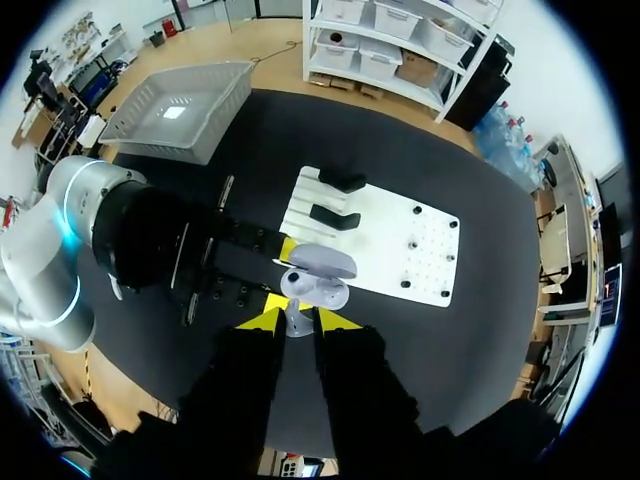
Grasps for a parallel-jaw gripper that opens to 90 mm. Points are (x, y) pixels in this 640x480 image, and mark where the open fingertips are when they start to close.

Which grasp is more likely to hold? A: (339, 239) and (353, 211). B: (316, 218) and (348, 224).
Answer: A

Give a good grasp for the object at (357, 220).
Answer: [[328, 235], [335, 208]]

